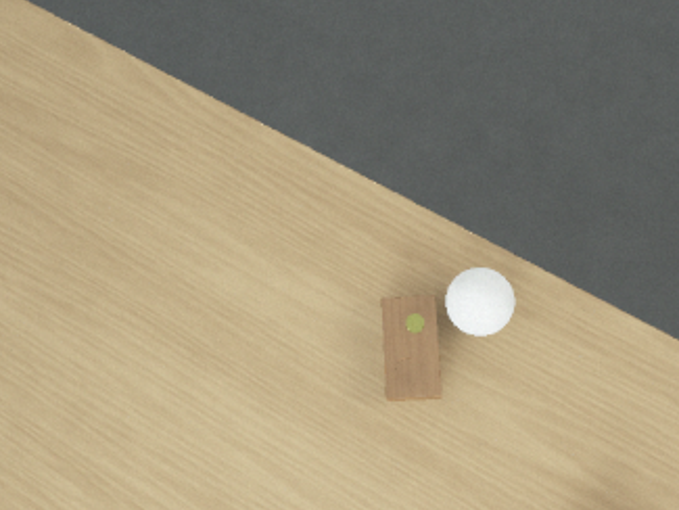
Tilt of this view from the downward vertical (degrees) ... 18
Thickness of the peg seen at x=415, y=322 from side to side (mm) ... 20
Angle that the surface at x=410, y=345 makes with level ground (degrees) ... 1
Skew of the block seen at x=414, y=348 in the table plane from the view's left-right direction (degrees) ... 88
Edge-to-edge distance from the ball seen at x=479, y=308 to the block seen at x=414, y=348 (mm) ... 11
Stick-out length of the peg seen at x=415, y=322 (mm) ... 8
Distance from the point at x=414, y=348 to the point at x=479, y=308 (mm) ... 83
